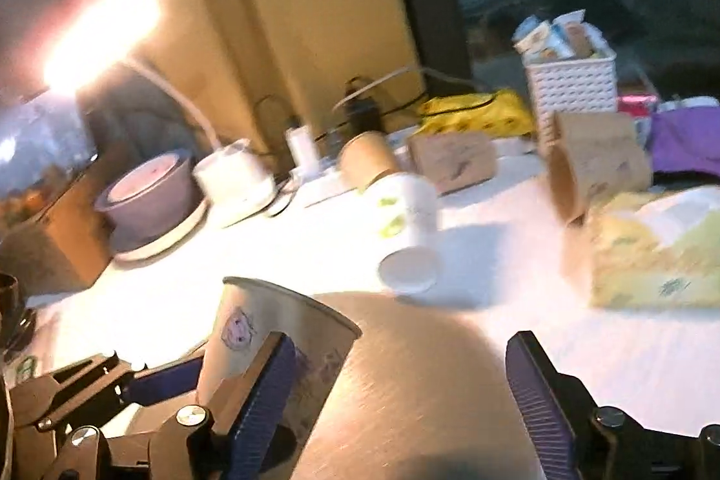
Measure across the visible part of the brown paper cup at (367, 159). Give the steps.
True span: about 6.6 cm
Edge pixels: (341, 174), (390, 146)
Span in the image = sqrt((390 - 341)^2 + (174 - 146)^2) = 56 px
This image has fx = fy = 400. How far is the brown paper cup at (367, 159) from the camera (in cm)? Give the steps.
Depth = focal length * true span / span in the image = 400 * 6.6 / 56 = 47.1 cm
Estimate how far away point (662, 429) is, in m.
0.17
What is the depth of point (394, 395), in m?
0.24
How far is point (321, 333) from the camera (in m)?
0.16
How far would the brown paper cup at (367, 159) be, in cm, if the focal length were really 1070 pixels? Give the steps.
Depth = focal length * true span / span in the image = 1070 * 6.6 / 56 = 126.1 cm
